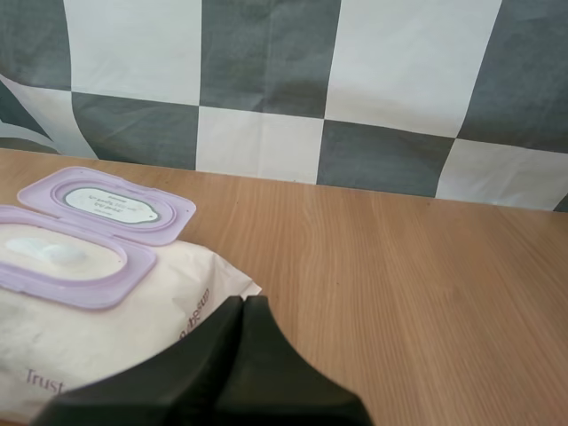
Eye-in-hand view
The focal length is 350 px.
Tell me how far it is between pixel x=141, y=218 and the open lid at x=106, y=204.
2.9 centimetres
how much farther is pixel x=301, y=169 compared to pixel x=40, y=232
23.3 centimetres
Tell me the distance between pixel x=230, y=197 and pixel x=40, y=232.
21.1 centimetres
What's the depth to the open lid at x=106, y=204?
25.2 centimetres
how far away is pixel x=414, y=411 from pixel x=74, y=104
47.8 centimetres
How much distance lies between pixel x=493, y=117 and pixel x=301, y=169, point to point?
22.6 centimetres
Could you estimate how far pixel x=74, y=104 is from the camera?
42.2 centimetres
